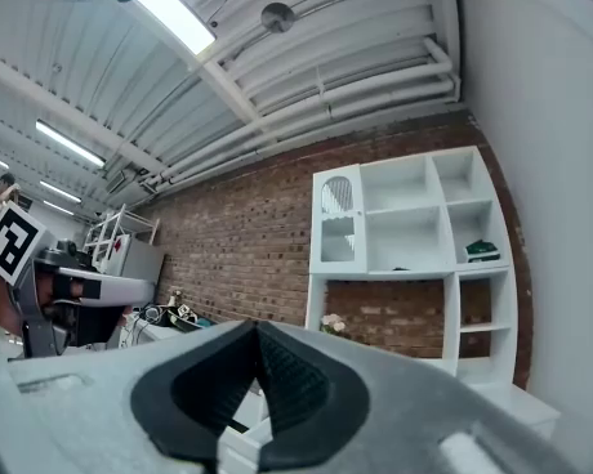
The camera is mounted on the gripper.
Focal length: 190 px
Is pixel 241,269 set back farther from the camera than pixel 81,171? True or false?
False
What's the extra depth of pixel 123,116 beyond pixel 423,318 in m? Reply in plain English.
The depth gap between pixel 423,318 and the farther pixel 123,116 is 0.61 m.
Determine the distance from pixel 406,107 to the brick wall @ 245,242. (Unit: m) Reply in plain English.
The distance from pixel 406,107 to the brick wall @ 245,242 is 1.85 m.
Which is nearer to the camera, would you say: the brick wall @ 245,242 or pixel 386,299? Reply in plain English.
Of the brick wall @ 245,242 and pixel 386,299, the lower depth value goes to pixel 386,299.
